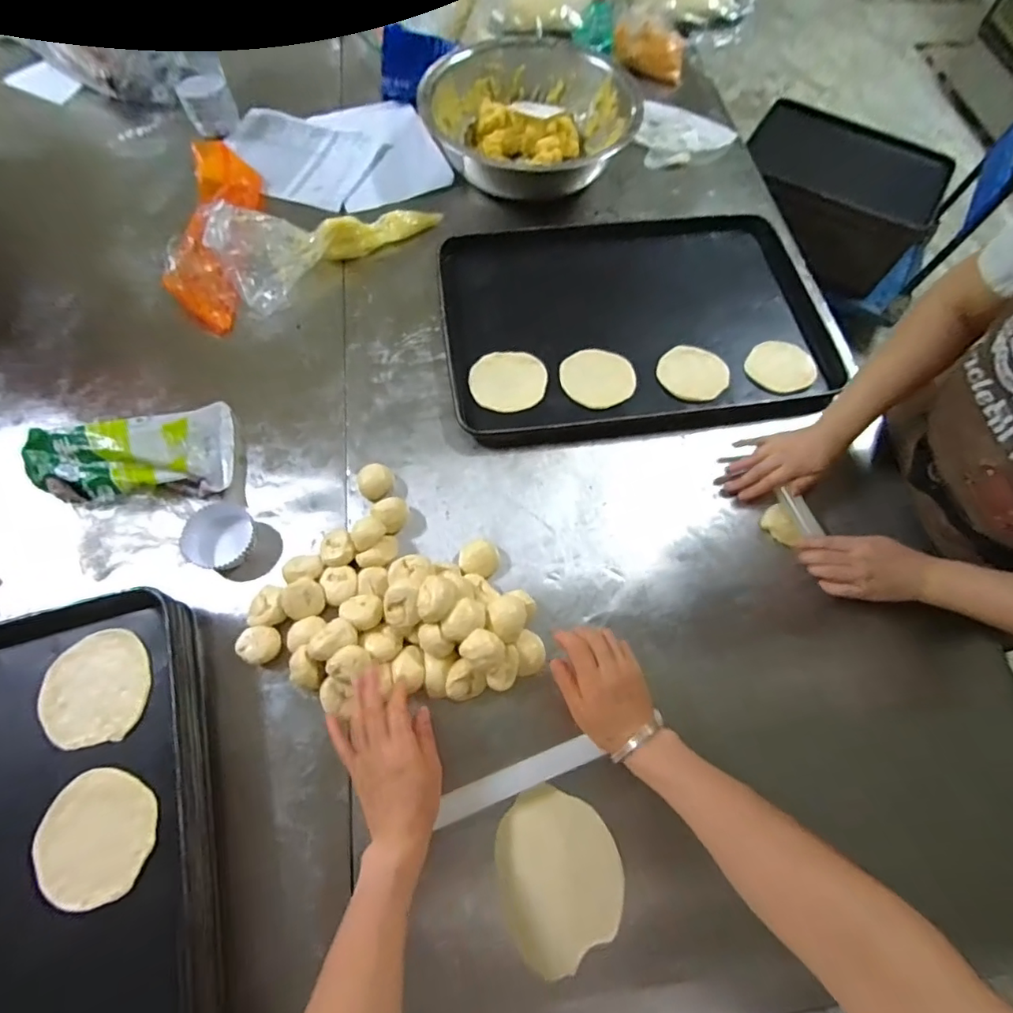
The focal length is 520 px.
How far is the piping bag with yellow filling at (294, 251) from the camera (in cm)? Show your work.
Endpoints: (206, 220), (435, 226)
Actual span ≈ 37.7 cm
Span in the image = √((435 - 206)² + (226 - 220)²) = 229 px
Distance from the camera = focal length · actual span / span in the image = 520 · 37.7 / 229 = 85.6 cm
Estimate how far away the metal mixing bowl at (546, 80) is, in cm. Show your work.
Endpoints: (416, 110), (643, 110)
Actual span ≈ 42.2 cm
Span in the image = 643 - 416 = 227 px
Distance from the camera = focal length · actual span / span in the image = 520 · 42.2 / 227 = 96.7 cm
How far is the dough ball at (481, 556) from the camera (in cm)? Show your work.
Endpoints: (457, 559), (500, 559)
Actual span ≈ 5.6 cm
Span in the image = 500 - 457 = 43 px
Distance from the camera = focal length · actual span / span in the image = 520 · 5.6 / 43 = 67.7 cm
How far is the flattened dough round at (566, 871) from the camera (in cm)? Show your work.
Endpoints: (536, 788), (573, 976)
Actual span ≈ 19.7 cm
Span in the image = √((573 - 536)² + (976 - 788)²) = 192 px
Distance from the camera = focal length · actual span / span in the image = 520 · 19.7 / 192 = 53.4 cm
